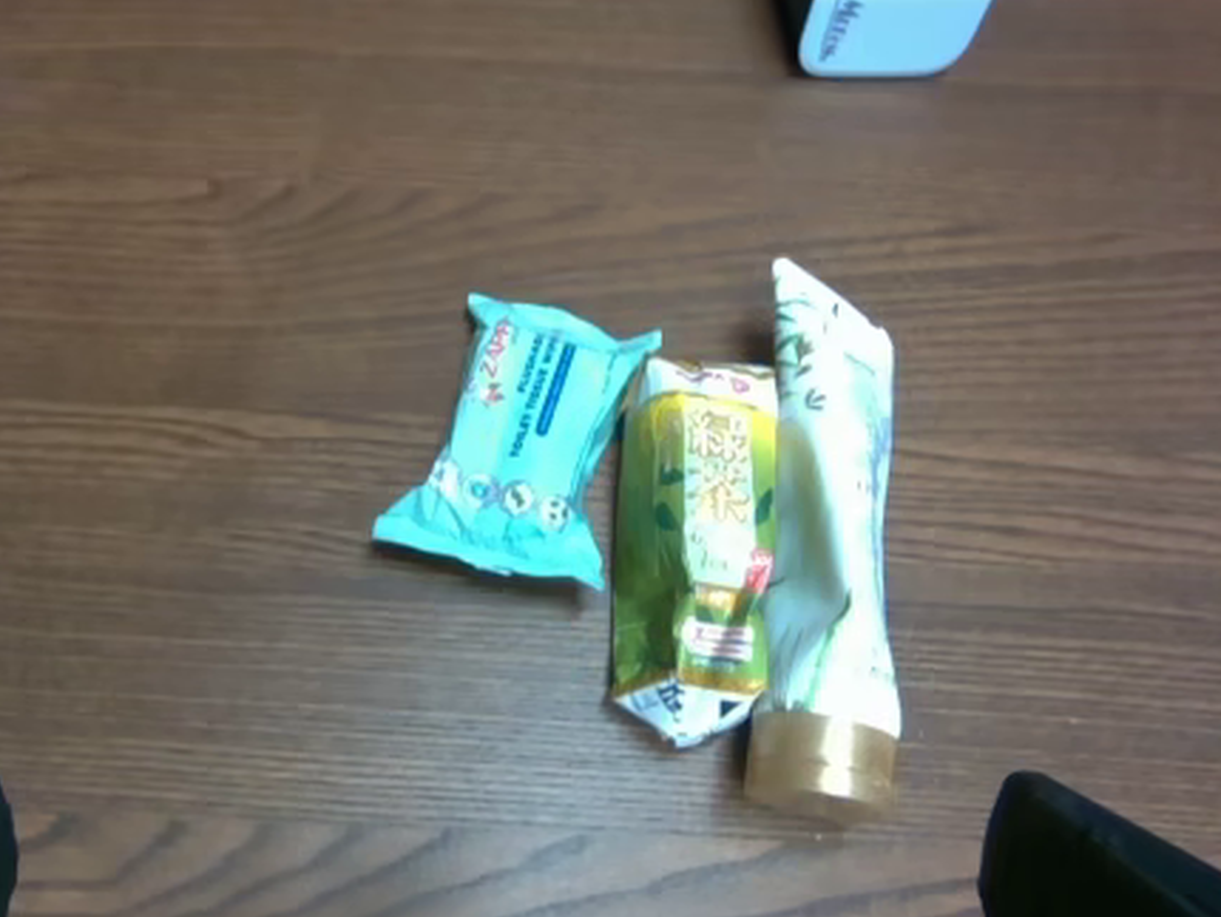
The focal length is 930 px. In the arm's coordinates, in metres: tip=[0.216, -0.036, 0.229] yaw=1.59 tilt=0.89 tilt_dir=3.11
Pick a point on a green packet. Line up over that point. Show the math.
Green packet: at (697, 458)
Going straight down, the gripper lands at: (434, 890)
Error right in the picture ≈ 0.088 m
Error up in the picture ≈ 0.141 m
Picture right, in the arm's axes = (cos(yaw), sin(yaw)) = (cos(1.59), sin(1.59)) = (-0.019, 1.000)
Picture up, in the arm's axes = (-sin(yaw), cos(yaw)) = (-1.000, -0.019)
Move = error right * picture right + error up * picture up = 0.088 * (-0.019, 1.000) + 0.141 * (-1.000, -0.019) = (-0.143, 0.085) m
Target = tip + move = (0.216, -0.036) + (-0.143, 0.085) = (0.073, 0.049) m
Length of the move = sqrt((-0.143)^2 + 0.085^2) = 0.166 m
Already lined up (within 0.02 m)? 0.166 >= 0.02, so no
